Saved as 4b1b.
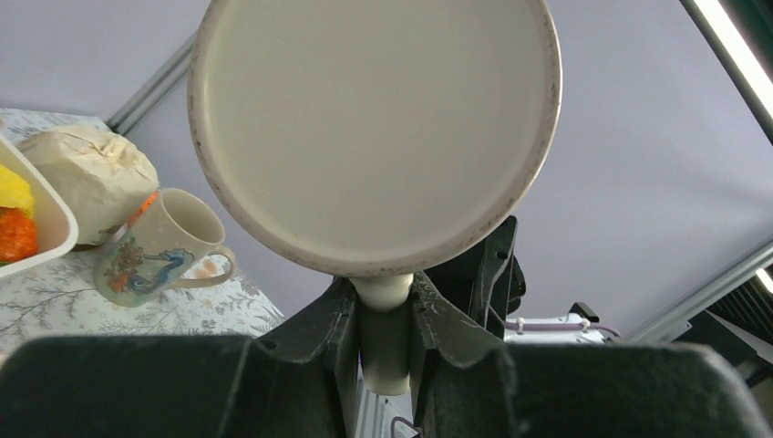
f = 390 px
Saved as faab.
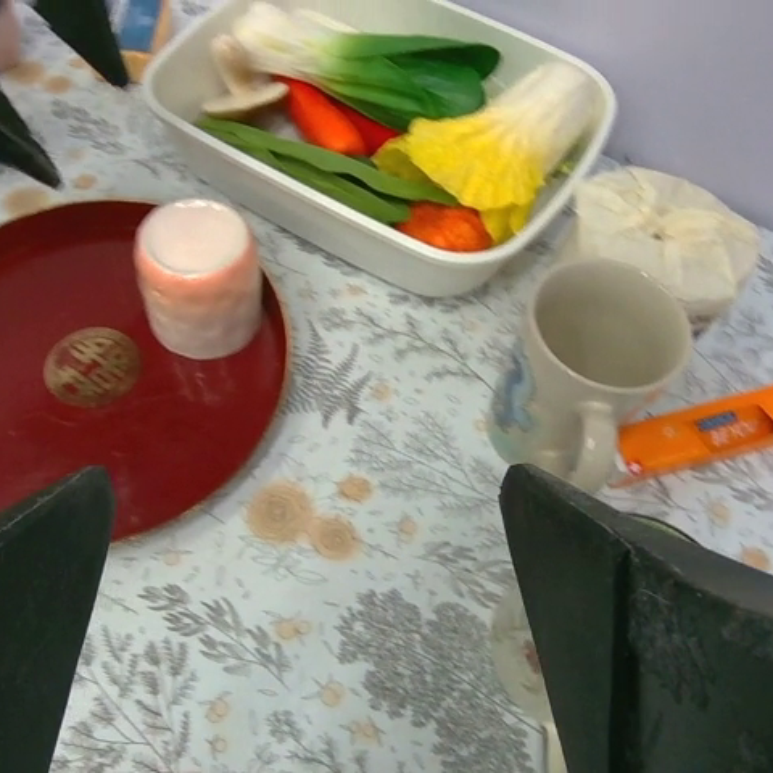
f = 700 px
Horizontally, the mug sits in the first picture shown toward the left.
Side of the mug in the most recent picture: left.
